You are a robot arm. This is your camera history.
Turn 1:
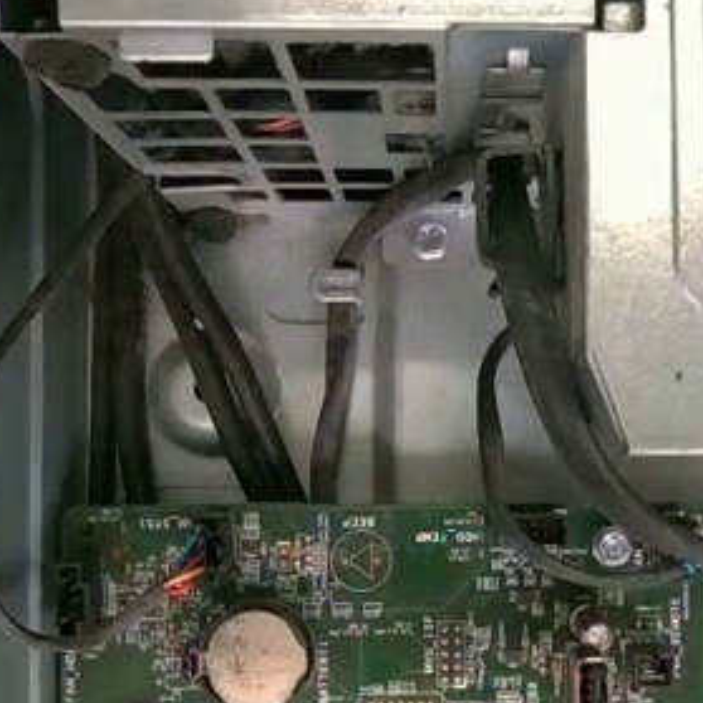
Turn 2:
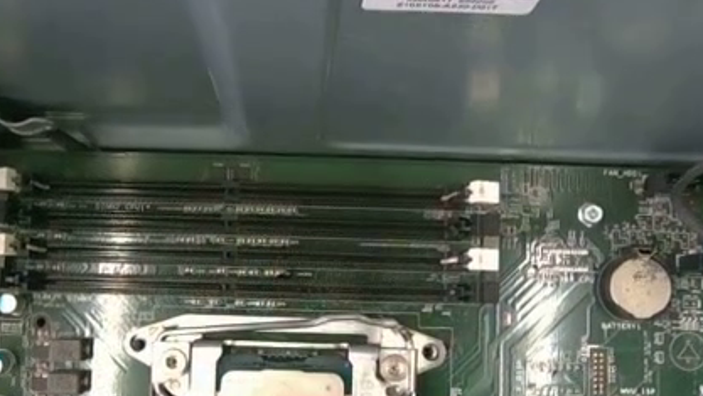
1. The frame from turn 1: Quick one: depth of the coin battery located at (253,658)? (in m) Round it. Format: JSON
{"estimate_m": 0.19}
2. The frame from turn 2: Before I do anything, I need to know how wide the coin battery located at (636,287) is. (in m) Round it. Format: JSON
{"estimate_m": 0.02}
